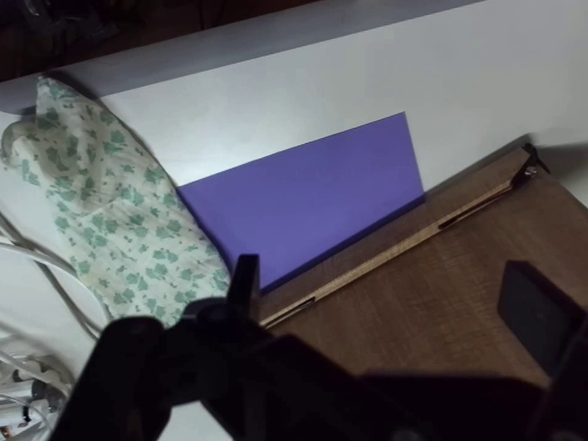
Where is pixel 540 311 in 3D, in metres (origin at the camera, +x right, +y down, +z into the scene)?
(0.074, 0.027, 0.134)

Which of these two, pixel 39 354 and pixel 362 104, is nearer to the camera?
pixel 362 104

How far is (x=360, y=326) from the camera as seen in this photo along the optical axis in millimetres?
466

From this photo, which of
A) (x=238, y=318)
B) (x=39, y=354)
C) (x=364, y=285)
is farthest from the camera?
(x=39, y=354)

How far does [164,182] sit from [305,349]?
415 millimetres

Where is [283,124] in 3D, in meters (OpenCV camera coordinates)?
(-0.010, -0.100, 0.468)

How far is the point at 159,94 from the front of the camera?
450 mm

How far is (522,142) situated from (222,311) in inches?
18.71

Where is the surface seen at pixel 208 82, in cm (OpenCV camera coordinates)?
(-8.5, -13.7, 44.8)

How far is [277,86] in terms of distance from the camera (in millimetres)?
453

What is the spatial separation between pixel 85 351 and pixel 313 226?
333 millimetres

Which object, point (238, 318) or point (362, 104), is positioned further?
point (362, 104)

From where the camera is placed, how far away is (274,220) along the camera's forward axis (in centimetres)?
51.2

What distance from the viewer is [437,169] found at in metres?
0.498

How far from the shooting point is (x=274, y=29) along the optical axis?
0.431 m

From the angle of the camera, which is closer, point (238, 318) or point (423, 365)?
point (238, 318)

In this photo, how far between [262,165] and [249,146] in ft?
0.079

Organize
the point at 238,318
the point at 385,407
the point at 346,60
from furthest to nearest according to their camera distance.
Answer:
1. the point at 346,60
2. the point at 238,318
3. the point at 385,407

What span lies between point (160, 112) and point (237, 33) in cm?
11.0

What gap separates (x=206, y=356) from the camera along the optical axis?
4.41 inches

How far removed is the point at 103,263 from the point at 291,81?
0.948ft

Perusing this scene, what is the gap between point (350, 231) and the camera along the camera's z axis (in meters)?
0.523

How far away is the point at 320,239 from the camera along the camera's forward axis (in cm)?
52.5
